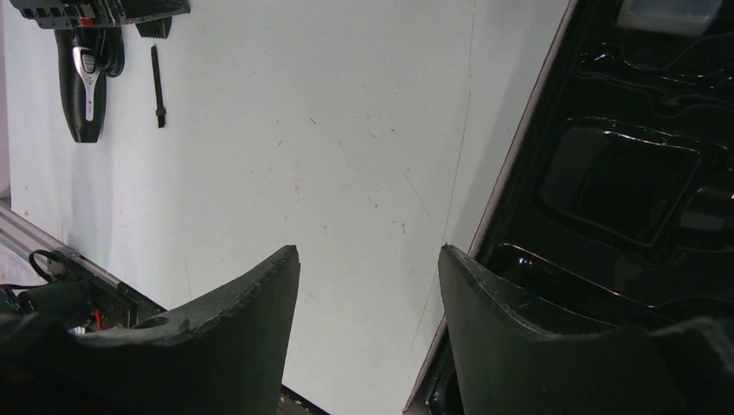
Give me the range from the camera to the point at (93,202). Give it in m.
Around 0.462 metres
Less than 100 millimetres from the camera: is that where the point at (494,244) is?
No
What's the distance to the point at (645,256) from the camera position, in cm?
Around 15.9 centimetres
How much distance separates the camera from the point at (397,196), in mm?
Around 265 millimetres
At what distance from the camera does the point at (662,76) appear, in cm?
Around 14.6 centimetres
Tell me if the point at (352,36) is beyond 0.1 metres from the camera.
Yes
